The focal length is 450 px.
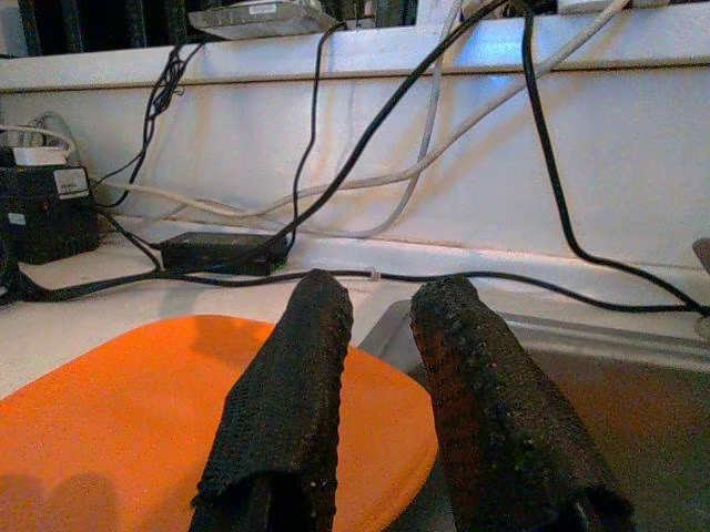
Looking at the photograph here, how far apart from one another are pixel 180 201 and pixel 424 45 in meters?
0.33

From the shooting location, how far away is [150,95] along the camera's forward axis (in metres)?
0.49

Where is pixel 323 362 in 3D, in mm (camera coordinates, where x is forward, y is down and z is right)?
(70, 16, -5)

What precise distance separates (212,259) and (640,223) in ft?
1.34

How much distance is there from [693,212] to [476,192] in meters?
0.18

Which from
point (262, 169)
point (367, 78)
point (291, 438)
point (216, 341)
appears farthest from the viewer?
point (262, 169)

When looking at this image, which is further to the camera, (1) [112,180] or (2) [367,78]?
(1) [112,180]

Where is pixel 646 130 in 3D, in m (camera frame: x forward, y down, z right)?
(0.352, -0.107, 0.236)

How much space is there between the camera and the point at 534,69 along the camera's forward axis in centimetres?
29.9

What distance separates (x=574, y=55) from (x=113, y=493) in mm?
408

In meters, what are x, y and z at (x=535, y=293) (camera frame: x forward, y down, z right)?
(0.401, 0.028, 0.166)

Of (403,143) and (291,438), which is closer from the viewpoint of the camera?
(291,438)

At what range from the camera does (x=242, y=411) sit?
0.06 metres

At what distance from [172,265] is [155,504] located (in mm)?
334

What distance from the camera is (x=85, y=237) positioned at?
0.54 meters

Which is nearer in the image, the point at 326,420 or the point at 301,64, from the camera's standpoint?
the point at 326,420

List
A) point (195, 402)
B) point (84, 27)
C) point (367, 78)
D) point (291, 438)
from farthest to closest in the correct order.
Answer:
point (84, 27) → point (367, 78) → point (195, 402) → point (291, 438)

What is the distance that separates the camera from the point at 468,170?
1.344 feet

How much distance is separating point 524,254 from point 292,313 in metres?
0.37

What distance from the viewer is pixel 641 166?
362mm

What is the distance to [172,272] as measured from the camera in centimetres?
45.1

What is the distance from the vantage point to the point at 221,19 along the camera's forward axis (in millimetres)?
404

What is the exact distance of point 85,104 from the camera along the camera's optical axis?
56.4cm
